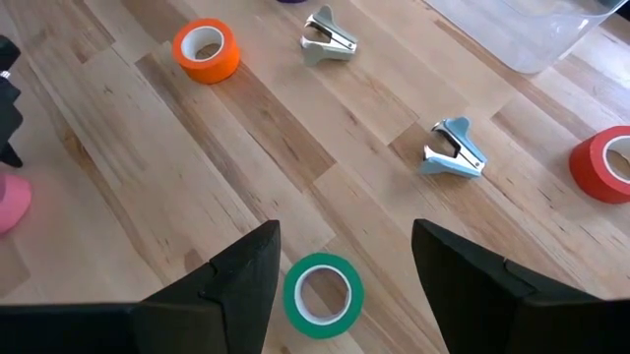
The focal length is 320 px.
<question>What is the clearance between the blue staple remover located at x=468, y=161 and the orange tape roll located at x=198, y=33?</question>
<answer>20 cm</answer>
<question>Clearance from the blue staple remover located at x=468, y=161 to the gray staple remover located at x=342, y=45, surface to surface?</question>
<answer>11 cm</answer>
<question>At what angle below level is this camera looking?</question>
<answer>72 deg</answer>
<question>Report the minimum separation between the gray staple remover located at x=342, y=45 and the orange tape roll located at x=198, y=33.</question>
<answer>6 cm</answer>
